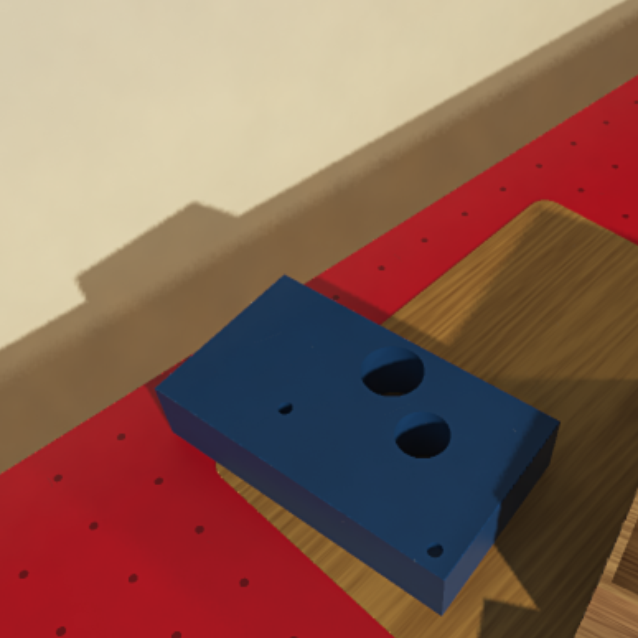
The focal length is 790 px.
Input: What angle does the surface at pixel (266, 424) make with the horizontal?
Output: 0 degrees
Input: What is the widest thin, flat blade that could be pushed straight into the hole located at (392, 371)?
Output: 3 centimeters
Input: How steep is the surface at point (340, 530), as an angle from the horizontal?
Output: 90 degrees
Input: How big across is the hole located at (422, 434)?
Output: 3 centimeters
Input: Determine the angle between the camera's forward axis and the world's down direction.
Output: 43 degrees
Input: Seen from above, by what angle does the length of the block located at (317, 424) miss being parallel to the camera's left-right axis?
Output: 40 degrees
